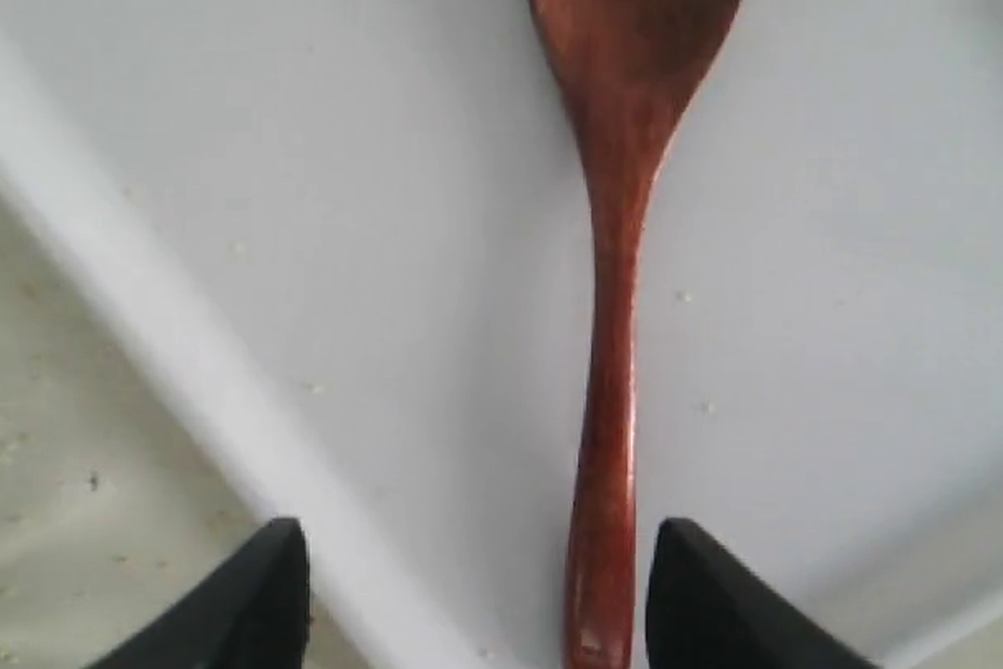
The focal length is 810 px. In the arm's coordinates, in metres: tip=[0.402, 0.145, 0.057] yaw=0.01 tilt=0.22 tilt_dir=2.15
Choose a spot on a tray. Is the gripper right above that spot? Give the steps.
Tray: at (315, 210)
Where the gripper would land: (512, 458)
Error right in the image ≈ -0.043 m
Error up in the image ≈ 0.054 m
Image right, in the arm's axes = (cos(yaw), sin(yaw)) = (cos(0.01), sin(0.01)) = (1.000, 0.010)
Image up, in the arm's axes = (-sin(yaw), cos(yaw)) = (-0.010, 1.000)
Move = error right * image right + error up * image up = -0.043 * (1.000, 0.010) + 0.054 * (-0.010, 1.000) = (-0.044, 0.054) m
New position = tip + move = (0.402, 0.145) + (-0.044, 0.054) = (0.358, 0.199) m
Length of the move = sqrt((-0.044)^2 + 0.054^2) = 0.070 m
Lined up (within 0.02 m)? 0.070 >= 0.02, so no
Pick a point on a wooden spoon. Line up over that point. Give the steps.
Wooden spoon: at (629, 61)
Where the gripper would land: (512, 458)
Error right in the image ≈ 0.021 m
Error up in the image ≈ 0.082 m
Image right, in the arm's axes = (cos(yaw), sin(yaw)) = (cos(0.01), sin(0.01)) = (1.000, 0.010)
Image up, in the arm's axes = (-sin(yaw), cos(yaw)) = (-0.010, 1.000)
Move = error right * image right + error up * image up = 0.021 * (1.000, 0.010) + 0.082 * (-0.010, 1.000) = (0.020, 0.082) m
New position = tip + move = (0.402, 0.145) + (0.020, 0.082) = (0.422, 0.227) m
Length of the move = sqrt(0.020^2 + 0.082^2) = 0.084 m
Lined up to begin with (within 0.02 m)? 0.084 >= 0.02, so no
